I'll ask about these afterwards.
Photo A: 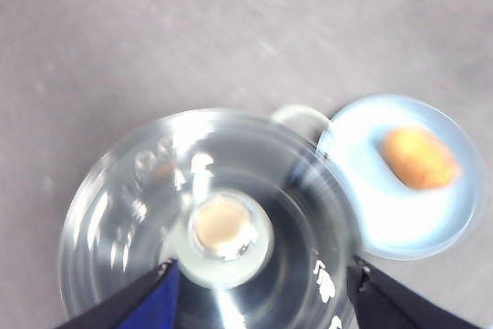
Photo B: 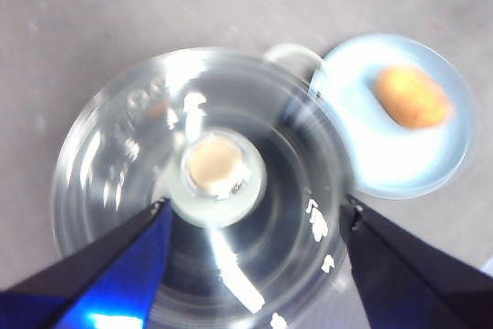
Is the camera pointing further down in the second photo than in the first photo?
yes
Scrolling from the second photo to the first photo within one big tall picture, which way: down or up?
up
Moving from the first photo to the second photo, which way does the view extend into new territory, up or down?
down
